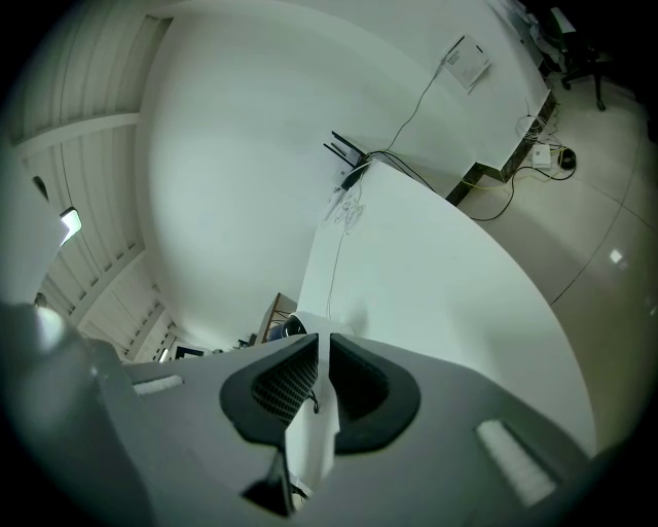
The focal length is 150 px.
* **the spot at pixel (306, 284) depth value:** 67.9 cm
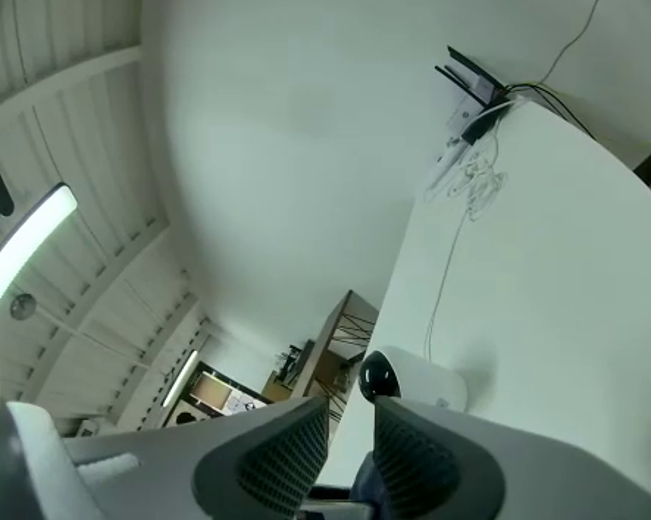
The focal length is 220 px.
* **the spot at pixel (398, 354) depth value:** 19.8 cm
